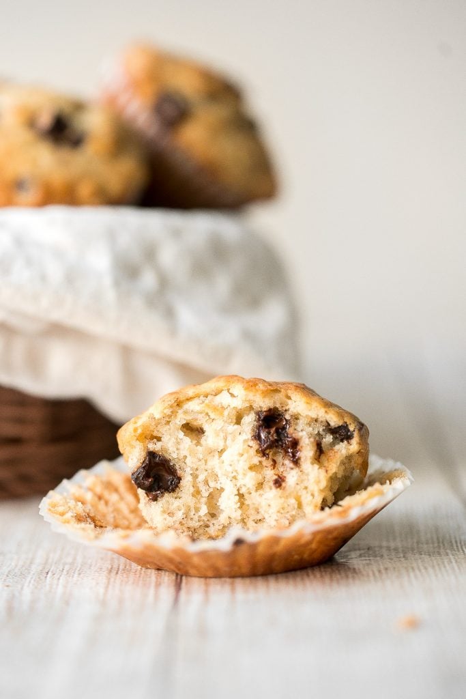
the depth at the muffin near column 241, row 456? ~31.8 cm
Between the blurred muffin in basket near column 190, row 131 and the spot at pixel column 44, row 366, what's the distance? ~12.7 cm
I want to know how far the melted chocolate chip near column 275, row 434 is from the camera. ~31.5 cm
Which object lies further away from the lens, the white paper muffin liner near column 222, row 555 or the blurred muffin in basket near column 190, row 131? the blurred muffin in basket
